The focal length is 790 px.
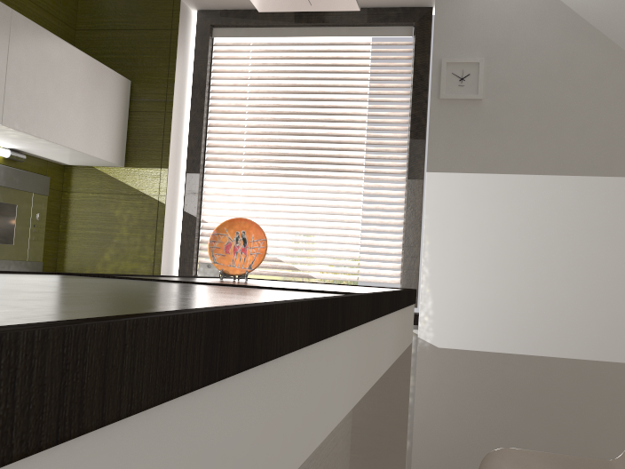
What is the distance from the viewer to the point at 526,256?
3.37m

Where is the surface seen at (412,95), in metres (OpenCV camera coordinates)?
(0.48, -0.67, 3.77)

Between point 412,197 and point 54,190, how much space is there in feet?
5.74

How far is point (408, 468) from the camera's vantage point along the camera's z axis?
11.5 ft

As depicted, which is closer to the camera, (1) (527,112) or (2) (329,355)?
(2) (329,355)

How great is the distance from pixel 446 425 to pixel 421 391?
18 centimetres

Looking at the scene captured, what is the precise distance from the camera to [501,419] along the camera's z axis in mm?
3352

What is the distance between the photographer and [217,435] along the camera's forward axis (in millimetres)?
602

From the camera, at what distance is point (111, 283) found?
1.20m

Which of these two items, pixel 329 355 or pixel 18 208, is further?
pixel 18 208

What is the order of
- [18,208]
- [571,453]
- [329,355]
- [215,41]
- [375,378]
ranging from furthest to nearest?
[215,41] > [18,208] > [571,453] > [375,378] > [329,355]

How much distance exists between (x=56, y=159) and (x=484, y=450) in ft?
7.69

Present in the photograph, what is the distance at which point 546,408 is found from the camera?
3320 millimetres

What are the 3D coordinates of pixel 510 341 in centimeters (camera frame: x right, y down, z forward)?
(83, 45, 336)

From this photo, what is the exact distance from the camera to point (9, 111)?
112 inches

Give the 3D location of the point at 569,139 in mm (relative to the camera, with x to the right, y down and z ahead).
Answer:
(1088, -401, 3368)

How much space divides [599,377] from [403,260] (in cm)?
99

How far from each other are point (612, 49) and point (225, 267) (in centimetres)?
203

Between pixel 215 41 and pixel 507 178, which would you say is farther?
pixel 215 41

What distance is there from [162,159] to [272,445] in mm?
3171

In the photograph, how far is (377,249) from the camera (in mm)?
3808

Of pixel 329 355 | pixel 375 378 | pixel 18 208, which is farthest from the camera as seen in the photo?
pixel 18 208

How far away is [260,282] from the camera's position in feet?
8.03
